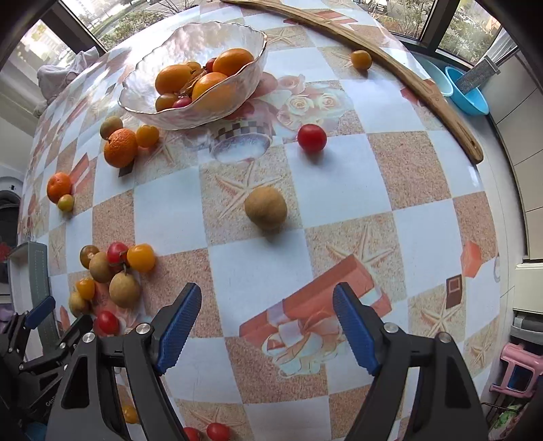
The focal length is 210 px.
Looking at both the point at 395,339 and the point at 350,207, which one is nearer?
the point at 395,339

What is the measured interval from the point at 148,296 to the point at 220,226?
83 millimetres

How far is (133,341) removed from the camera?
0.060 meters

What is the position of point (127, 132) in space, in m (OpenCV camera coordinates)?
(-0.122, -0.087, 0.138)

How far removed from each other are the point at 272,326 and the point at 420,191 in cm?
14.8

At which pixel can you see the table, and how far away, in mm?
(340, 163), 137 mm

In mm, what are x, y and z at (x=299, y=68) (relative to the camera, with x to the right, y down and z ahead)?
(32, -157, 153)

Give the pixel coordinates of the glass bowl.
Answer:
(189, 101)

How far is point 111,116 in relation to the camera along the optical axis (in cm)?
17.7

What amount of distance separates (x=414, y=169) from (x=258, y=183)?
0.124 metres

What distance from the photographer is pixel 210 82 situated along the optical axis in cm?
12.0

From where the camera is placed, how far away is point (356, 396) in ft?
0.370

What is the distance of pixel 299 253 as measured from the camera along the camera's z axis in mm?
133

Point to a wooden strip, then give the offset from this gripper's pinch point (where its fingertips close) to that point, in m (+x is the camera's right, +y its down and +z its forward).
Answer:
[407, 78], offset (0.136, -0.185, -0.004)

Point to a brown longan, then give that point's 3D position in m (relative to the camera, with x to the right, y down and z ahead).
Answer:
[266, 209], at (0.000, -0.013, 0.118)

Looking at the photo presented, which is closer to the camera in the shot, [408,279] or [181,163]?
[408,279]

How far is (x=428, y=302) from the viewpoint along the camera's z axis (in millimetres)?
115

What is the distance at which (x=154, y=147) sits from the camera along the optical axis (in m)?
0.158

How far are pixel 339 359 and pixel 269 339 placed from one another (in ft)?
0.172

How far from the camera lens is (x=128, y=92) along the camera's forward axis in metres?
0.120

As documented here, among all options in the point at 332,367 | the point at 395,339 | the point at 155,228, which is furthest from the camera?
the point at 155,228

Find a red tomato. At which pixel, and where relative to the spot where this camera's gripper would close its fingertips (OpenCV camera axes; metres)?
(311, 138), offset (0.029, -0.099, -0.003)

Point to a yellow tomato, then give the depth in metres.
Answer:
(147, 135), 0.143 metres
